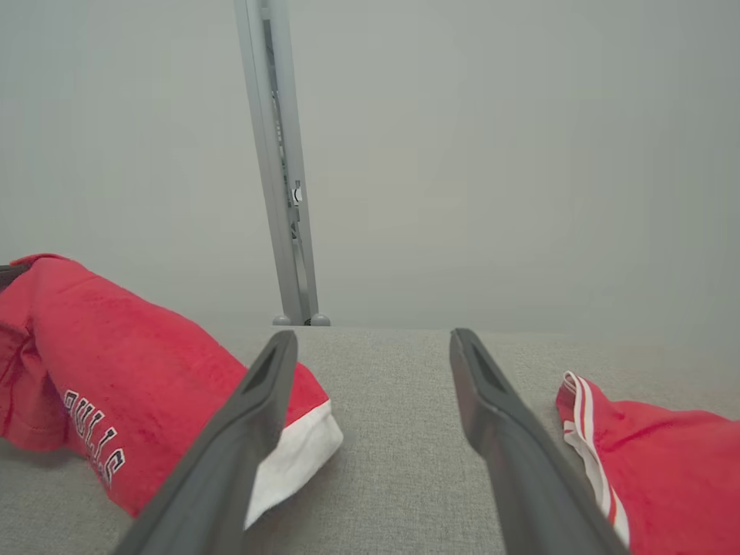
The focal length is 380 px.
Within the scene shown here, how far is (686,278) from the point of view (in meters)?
0.636

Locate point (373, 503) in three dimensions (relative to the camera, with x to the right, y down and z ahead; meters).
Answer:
(0.002, 0.134, 0.215)

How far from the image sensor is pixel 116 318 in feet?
0.742

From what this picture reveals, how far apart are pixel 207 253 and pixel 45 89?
0.377 meters

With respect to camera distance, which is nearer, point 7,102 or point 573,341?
point 573,341

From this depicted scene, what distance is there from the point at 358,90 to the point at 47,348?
53.7 centimetres

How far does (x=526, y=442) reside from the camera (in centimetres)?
6.7

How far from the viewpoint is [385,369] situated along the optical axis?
348mm

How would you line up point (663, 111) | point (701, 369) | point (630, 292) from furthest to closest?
point (630, 292)
point (663, 111)
point (701, 369)

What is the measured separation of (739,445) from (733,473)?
0.094 ft

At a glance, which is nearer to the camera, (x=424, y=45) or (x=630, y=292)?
(x=424, y=45)

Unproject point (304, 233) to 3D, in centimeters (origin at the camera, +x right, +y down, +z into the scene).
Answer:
(-12.0, -8.0, 70.0)

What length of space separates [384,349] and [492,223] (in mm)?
362

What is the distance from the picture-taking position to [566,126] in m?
0.584

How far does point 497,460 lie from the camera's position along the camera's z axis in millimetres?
71

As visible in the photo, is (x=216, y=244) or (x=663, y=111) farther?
(x=216, y=244)

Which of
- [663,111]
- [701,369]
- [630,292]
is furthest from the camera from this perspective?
[630,292]

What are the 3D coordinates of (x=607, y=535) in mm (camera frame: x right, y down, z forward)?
(34, 37, 51)

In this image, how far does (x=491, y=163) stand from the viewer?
61.6 centimetres

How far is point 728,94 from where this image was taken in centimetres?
53.9

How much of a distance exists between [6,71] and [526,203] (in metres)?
0.909

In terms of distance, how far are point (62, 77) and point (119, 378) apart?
0.706 m

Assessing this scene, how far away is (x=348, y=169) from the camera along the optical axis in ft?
2.129
